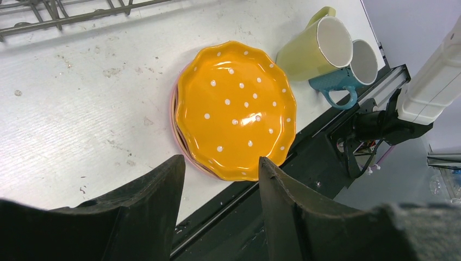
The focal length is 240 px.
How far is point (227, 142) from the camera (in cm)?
32.8
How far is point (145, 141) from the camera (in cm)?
32.2
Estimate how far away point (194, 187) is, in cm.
34.9
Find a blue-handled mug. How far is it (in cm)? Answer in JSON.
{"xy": [354, 76], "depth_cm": 39.0}
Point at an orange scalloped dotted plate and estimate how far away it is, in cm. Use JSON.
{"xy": [236, 112], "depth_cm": 33.9}
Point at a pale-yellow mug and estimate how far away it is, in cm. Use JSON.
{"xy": [316, 54], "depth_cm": 34.9}
